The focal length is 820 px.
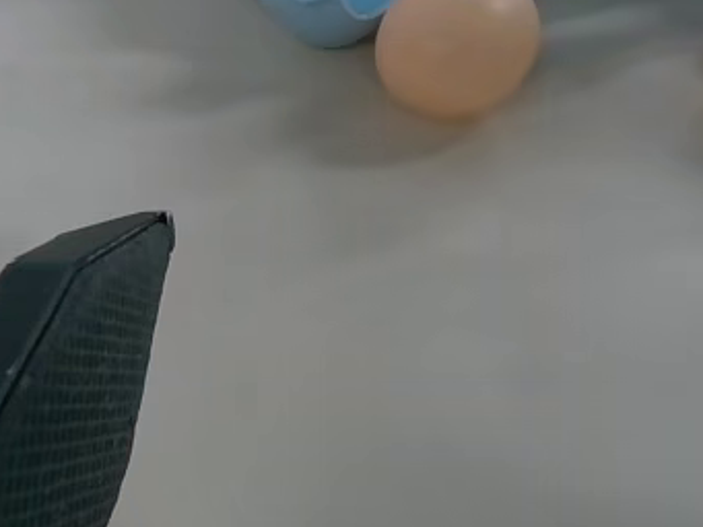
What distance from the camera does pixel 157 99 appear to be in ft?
0.717

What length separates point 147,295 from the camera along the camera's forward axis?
0.096m

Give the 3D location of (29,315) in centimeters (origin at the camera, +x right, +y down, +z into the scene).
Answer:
(-2.7, 0.4, 7.0)

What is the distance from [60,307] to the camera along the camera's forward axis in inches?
2.82

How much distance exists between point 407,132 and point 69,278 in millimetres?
159

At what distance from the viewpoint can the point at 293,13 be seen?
223 mm

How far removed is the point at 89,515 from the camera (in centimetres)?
7.8

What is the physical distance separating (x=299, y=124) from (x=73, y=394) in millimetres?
156

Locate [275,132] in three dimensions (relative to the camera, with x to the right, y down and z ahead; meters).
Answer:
(-0.020, -0.035, 0.216)

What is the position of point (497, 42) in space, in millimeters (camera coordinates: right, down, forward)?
(37, -57, 202)

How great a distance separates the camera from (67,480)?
0.073 m

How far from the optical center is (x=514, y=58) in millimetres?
206

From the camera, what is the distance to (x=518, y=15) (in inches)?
7.97

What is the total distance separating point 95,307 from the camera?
0.079 metres

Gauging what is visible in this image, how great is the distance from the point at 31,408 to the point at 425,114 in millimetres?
181
